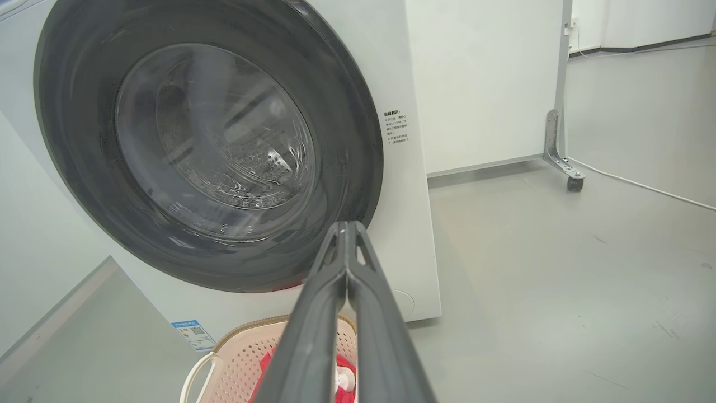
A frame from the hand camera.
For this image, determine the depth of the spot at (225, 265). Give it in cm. 47.0 cm.
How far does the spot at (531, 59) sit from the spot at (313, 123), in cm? 86.1 cm.
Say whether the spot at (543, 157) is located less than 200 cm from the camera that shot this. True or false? True.
